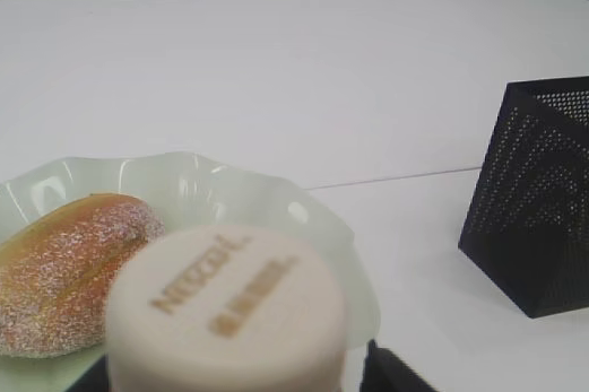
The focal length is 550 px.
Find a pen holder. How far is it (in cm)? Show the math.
Position in the image: (529, 233)
Opposite edges: (529, 81), (529, 316)
Span in pixels = 316 - 81 = 235 px
True span ~ 12.8 cm
Distance from the camera = focal length * true span / span in pixels = 550 * 12.8 / 235 = 30.0 cm
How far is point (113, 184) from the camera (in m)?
0.330
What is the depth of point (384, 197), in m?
0.410
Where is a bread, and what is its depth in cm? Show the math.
Position in the image: (32, 297)
Opposite edges: (25, 229), (101, 339)
Span in pixels = sqrt((101 - 25)**2 + (339 - 229)**2) = 134 px
True span ~ 6.2 cm
Distance from the camera = focal length * true span / span in pixels = 550 * 6.2 / 134 = 25.4 cm
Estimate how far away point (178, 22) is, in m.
0.766
